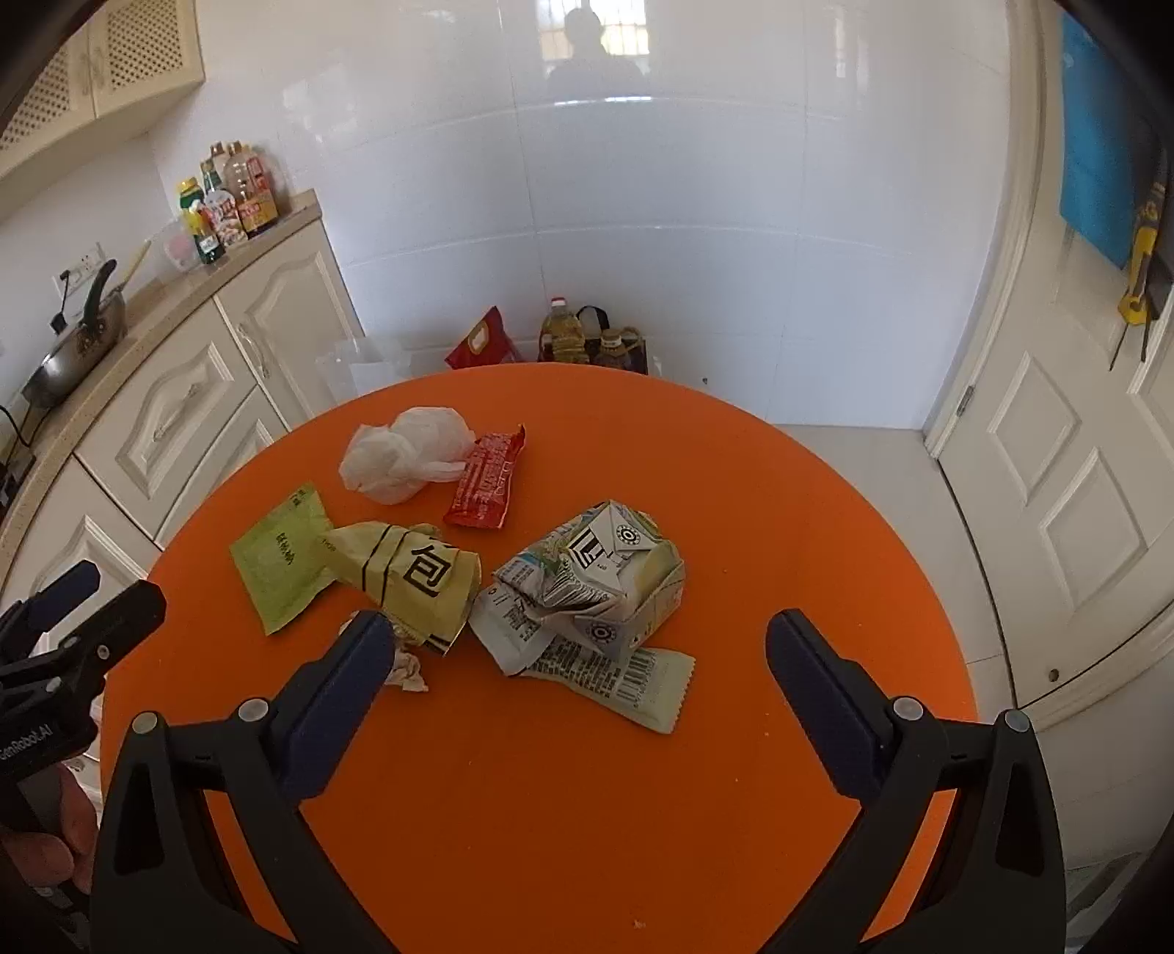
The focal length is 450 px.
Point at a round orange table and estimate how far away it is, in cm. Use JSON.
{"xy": [587, 808], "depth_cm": 14.1}
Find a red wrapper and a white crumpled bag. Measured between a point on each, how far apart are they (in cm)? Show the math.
Red wrapper: at (487, 478), depth ≈ 24.9 cm
White crumpled bag: at (407, 453), depth ≈ 23.3 cm
Gap in the image plane ≈ 4.4 cm
Depth gap = 24.9 - 23.3 = 1.6 cm
Straight-line distance = sqrt(gap in the image plane^2 + depth gap^2) = sqrt(4.4^2 + 1.6^2) = 4.7 cm
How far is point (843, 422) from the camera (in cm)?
116.2
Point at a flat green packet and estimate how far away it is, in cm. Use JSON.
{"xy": [282, 558], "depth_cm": 22.4}
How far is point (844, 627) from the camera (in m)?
0.176
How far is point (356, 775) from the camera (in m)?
0.151
